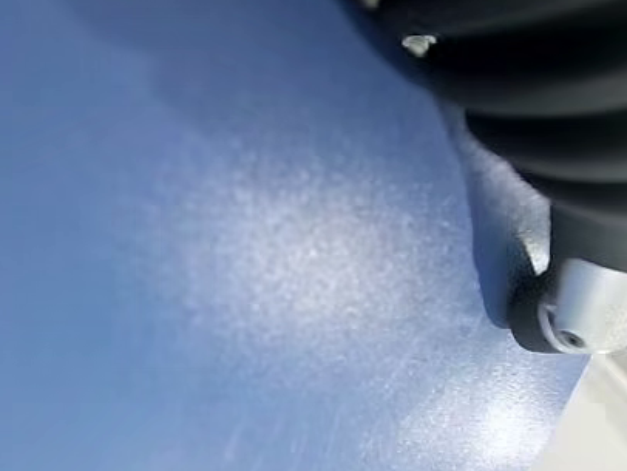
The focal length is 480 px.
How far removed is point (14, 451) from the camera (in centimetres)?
5.9

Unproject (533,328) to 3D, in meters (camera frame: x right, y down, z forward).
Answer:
(0.050, 0.021, 0.107)

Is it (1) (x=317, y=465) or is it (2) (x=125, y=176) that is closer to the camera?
(2) (x=125, y=176)

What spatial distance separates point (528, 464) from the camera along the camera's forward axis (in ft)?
0.397

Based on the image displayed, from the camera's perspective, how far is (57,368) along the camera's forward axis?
0.057 m

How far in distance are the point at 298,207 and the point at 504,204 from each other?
6.1cm

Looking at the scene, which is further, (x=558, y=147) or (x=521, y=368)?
(x=521, y=368)

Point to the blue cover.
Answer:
(122, 297)

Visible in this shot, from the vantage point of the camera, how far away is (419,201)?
0.092 meters

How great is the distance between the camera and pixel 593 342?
0.083m

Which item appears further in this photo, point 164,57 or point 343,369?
point 343,369

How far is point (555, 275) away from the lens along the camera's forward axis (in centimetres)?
9.9

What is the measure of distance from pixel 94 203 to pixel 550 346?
0.090 metres

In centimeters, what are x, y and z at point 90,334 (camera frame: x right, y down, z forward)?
(-2.7, 1.2, 5.7)

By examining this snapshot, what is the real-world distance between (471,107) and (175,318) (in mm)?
52

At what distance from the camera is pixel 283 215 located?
6.5 cm

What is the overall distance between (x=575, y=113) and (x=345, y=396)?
0.062 m

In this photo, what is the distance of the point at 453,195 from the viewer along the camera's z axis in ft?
0.319
